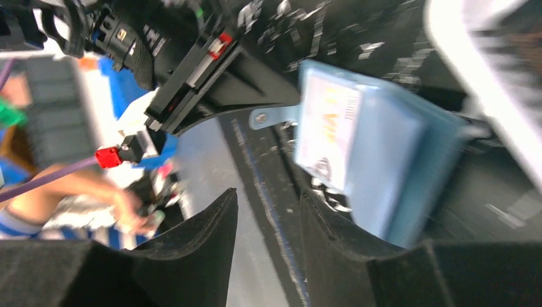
Operator: The surface at <316, 52>: how much farther than the surface at <452, 109>?
A: 27.3 cm
B: 14.5 cm
C: 4.1 cm
D: 7.7 cm
Robot: D: 7.7 cm
Operator: Is it the surface at <144, 263> or the surface at <398, 200> that's closer to the camera?
A: the surface at <398, 200>
B: the surface at <144, 263>
Robot: B: the surface at <144, 263>
Operator: What's the z-distance of the surface at <35, 126> from the camera?
A: 187.2 cm
B: 350.9 cm
Robot: A: 187.2 cm
